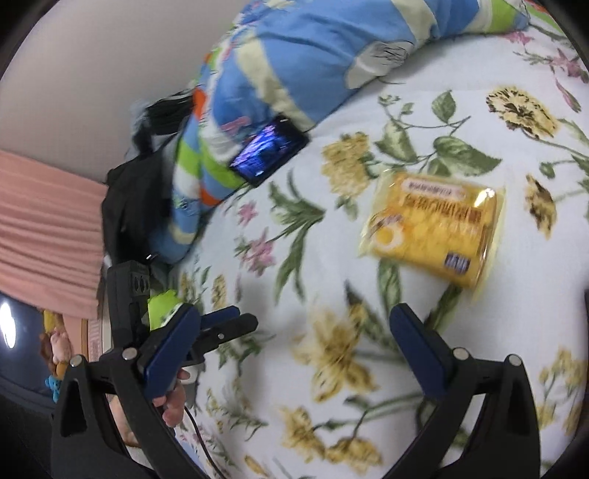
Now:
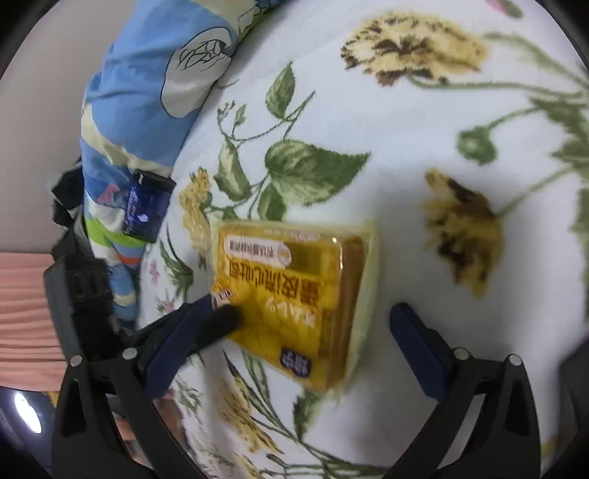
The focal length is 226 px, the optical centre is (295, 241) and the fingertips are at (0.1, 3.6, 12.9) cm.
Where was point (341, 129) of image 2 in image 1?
[486, 143]
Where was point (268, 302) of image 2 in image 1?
[442, 222]
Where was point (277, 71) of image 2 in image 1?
[439, 91]
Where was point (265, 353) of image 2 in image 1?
[430, 259]
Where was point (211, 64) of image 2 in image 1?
[390, 63]
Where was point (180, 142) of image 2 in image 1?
[332, 108]
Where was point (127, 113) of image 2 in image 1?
[312, 63]
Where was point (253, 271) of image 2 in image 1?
[430, 203]
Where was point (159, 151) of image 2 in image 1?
[314, 107]
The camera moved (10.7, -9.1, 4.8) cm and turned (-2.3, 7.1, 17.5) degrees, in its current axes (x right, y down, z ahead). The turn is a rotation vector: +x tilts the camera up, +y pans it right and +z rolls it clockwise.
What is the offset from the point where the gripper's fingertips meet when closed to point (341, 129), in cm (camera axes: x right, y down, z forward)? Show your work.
Match in image 1: (486, 143)
Lens distortion: too large to triangulate
Estimated depth: about 11.4 cm
Right of the camera: about 2.6 cm
Down from the camera: about -6.2 cm
Offset = (right, down, depth) - fingertips = (2.6, -6.2, 11.4) - (0.1, 3.6, 12.9) = (2.5, -9.8, -1.5) cm
Between the fingers? no
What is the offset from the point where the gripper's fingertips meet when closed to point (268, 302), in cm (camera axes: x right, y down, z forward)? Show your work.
Match in image 1: (442, 222)
Lens distortion: too large to triangulate
Estimated depth: about 12.4 cm
Right of the camera: about -1.6 cm
Down from the camera: about 3.5 cm
Offset = (right, down, depth) - fingertips = (-1.6, 3.5, 12.4) - (0.1, 3.6, 12.9) = (-1.7, -0.1, -0.5) cm
Between the fingers? yes
